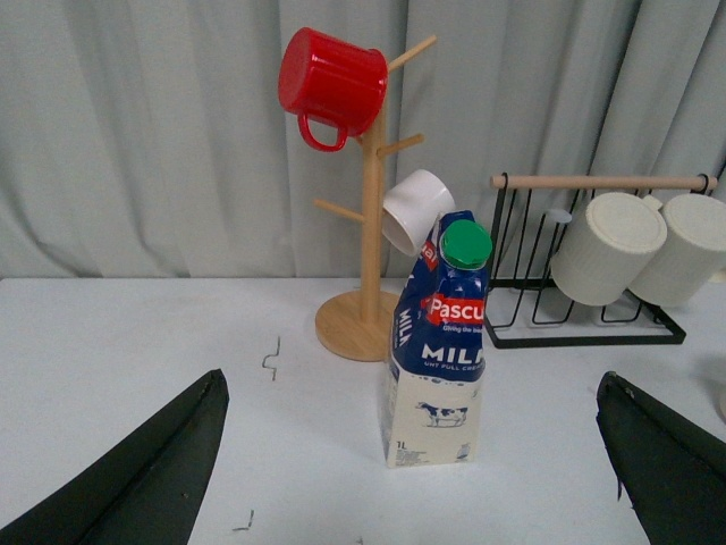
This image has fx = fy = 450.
The milk at (437, 353) or the spot at pixel (547, 401): which one is nearer the camera?
the milk at (437, 353)

The spot at pixel (567, 388) or the spot at pixel (435, 444): which one is nearer the camera?
the spot at pixel (435, 444)

The spot at pixel (166, 438) or the spot at pixel (396, 360): which one is nearer the camera?
the spot at pixel (166, 438)

